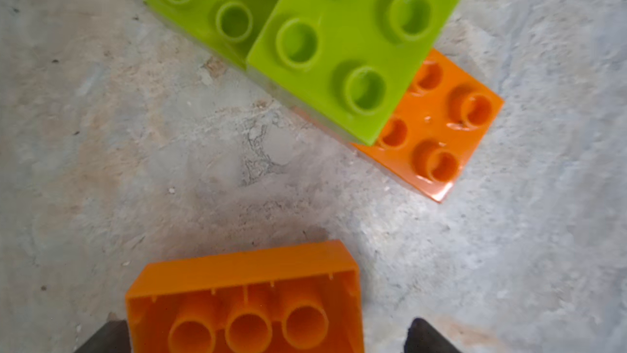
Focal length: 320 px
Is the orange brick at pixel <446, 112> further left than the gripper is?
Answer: No
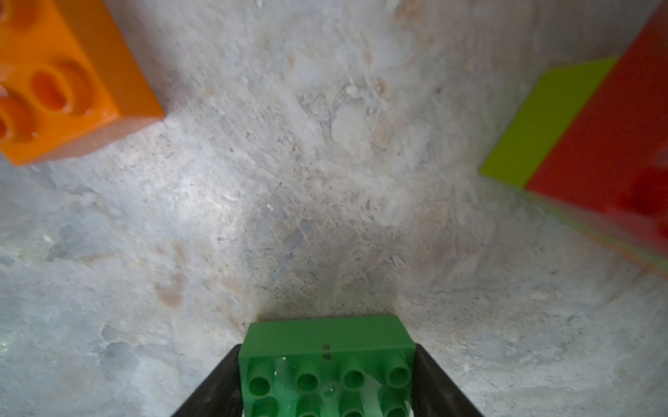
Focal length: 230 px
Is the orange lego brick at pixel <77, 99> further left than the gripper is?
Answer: Yes
